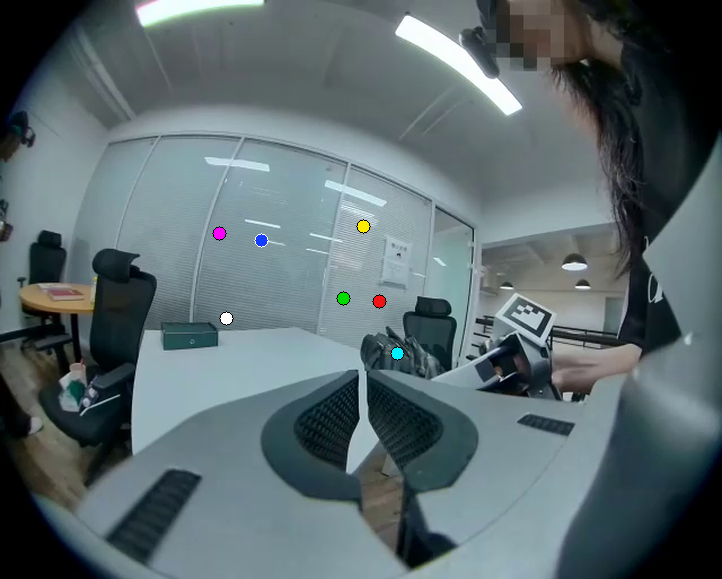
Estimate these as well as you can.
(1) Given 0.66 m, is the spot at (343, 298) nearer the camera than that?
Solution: No.
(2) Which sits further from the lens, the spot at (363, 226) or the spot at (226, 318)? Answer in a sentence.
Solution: The spot at (363, 226) lies farther out.
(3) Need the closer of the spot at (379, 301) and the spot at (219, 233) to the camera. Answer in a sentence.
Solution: The closer one is the spot at (219, 233).
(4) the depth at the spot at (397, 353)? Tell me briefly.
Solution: Around 0.19 m.
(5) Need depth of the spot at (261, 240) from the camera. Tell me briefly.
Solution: About 1.22 m.
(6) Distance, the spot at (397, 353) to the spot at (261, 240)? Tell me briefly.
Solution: Around 1.41 m, point to point.
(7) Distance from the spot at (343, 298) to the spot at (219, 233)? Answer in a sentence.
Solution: It's about 1.17 m.
